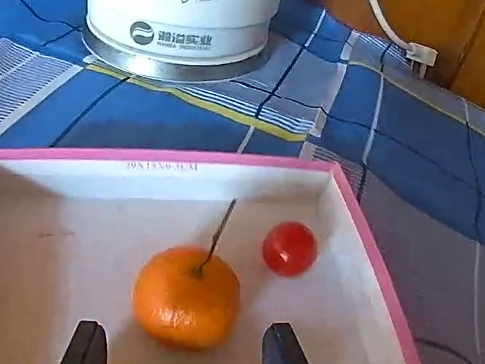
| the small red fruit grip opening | 1.0 inches |
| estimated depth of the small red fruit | 7.7 inches |
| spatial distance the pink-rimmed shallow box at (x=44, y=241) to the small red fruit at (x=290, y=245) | 4.4 inches |
